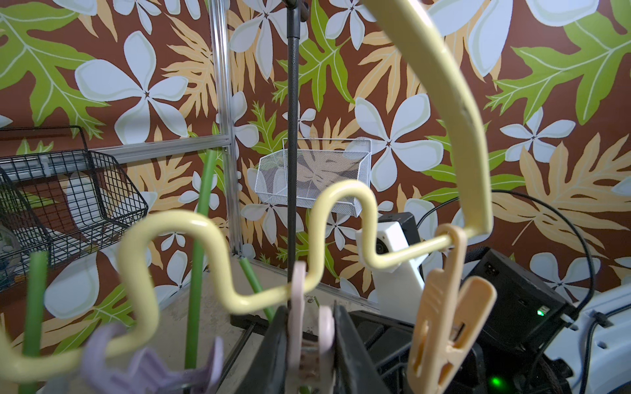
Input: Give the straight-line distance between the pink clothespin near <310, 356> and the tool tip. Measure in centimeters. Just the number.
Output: 1.7
